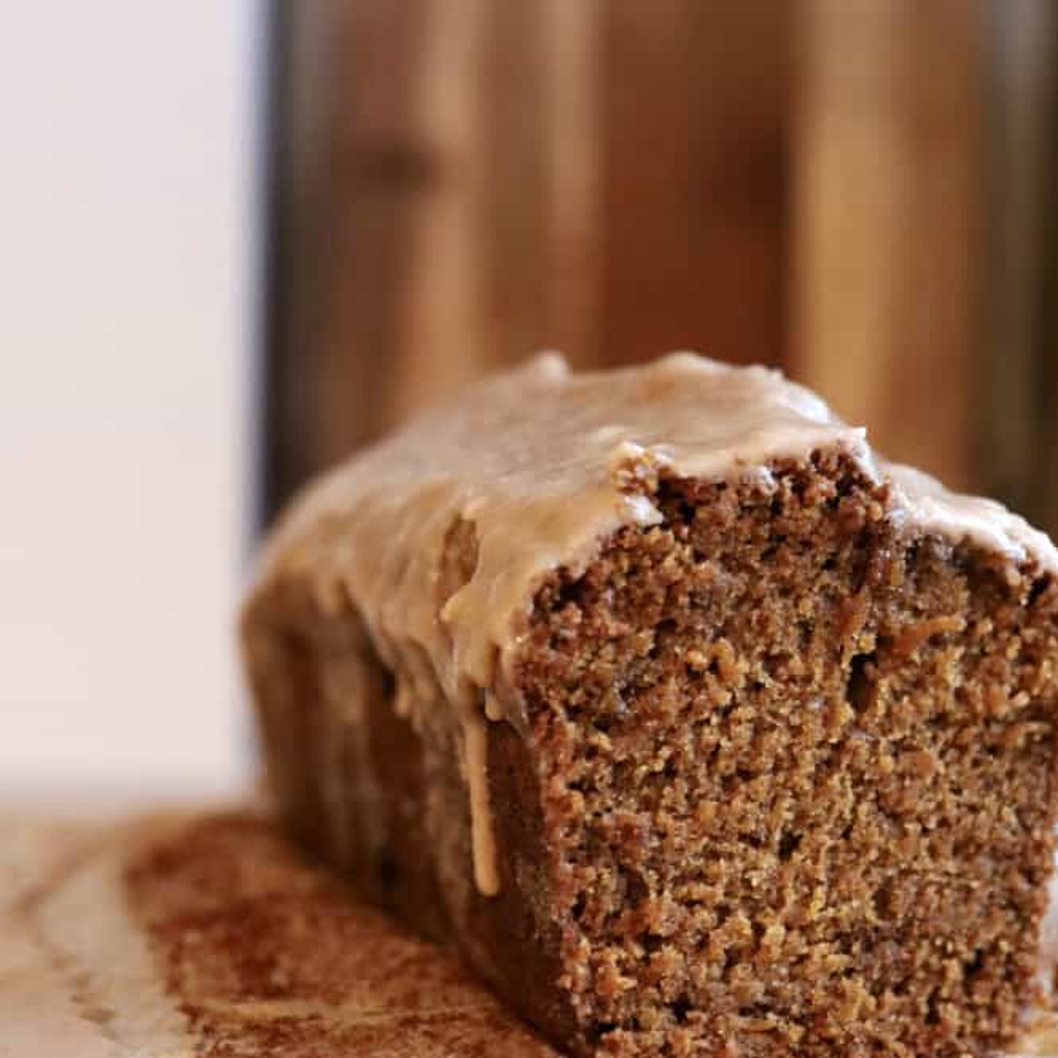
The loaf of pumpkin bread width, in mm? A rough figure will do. 131
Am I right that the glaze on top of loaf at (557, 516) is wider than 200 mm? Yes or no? no
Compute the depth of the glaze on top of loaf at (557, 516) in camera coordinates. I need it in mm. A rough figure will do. 526
